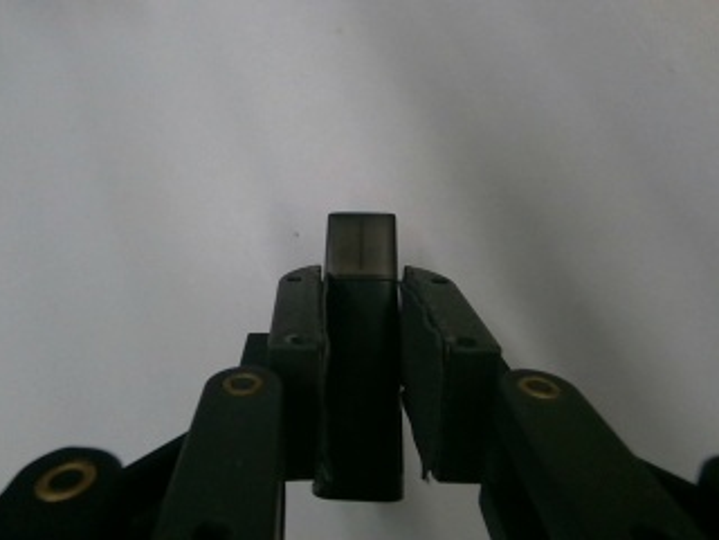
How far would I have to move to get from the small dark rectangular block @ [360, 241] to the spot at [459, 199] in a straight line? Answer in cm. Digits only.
6.0
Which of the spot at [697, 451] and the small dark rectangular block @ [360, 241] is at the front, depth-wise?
small dark rectangular block @ [360, 241]
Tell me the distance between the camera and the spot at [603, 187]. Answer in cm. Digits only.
14.7
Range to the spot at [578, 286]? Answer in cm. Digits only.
13.9
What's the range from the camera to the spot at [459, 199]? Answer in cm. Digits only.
14.5
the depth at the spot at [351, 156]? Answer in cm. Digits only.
14.9
